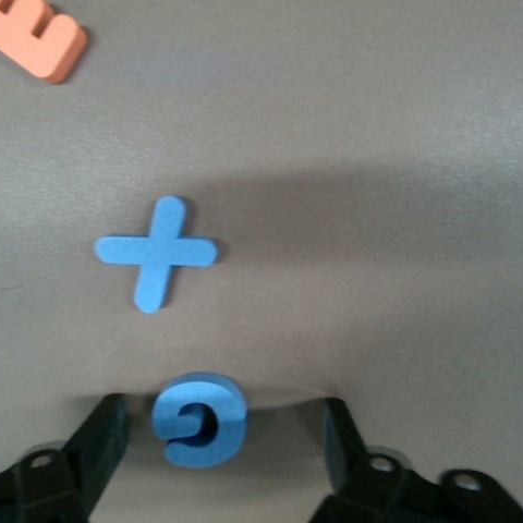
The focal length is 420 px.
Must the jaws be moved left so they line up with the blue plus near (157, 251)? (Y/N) Y
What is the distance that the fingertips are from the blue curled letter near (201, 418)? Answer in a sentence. The straight-line distance between the gripper tips and the blue curled letter near (201, 418) is 2.3 cm.
